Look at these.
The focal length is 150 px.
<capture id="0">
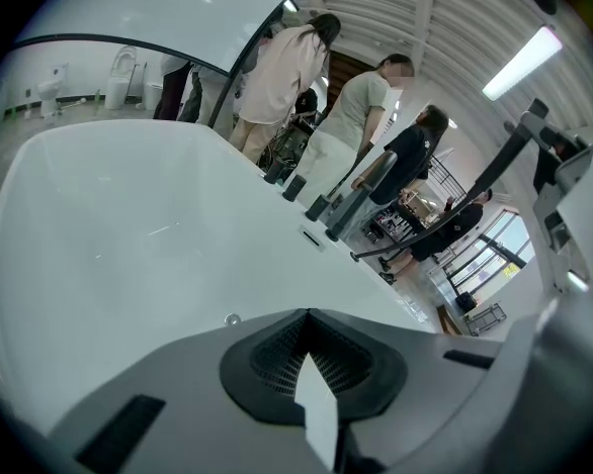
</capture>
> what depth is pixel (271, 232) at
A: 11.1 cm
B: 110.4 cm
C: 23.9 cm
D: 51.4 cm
D
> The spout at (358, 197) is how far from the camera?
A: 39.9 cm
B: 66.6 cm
A
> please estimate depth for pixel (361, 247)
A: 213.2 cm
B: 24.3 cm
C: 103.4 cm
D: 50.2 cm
A
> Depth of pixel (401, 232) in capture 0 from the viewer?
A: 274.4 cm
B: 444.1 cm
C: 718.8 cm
A
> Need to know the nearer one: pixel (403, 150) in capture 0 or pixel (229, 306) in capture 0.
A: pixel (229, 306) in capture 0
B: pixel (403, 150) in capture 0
A
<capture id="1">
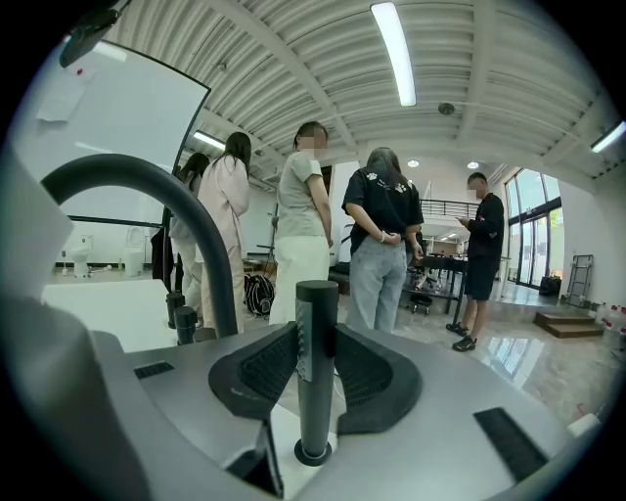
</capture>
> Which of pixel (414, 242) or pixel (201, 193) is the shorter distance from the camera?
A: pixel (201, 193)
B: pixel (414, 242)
A
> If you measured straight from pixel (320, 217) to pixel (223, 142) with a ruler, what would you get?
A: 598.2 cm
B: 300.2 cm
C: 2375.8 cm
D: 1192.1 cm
B
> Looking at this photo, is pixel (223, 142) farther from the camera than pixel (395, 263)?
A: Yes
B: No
A
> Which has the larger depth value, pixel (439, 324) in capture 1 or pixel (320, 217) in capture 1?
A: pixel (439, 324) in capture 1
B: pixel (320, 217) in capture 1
A
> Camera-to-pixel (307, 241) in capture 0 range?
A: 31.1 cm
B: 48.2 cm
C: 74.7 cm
B
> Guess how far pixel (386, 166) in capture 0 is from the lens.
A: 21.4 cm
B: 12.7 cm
A
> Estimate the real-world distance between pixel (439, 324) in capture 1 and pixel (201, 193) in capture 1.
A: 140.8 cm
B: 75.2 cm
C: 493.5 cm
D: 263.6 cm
D
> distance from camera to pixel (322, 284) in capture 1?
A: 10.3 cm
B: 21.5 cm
A
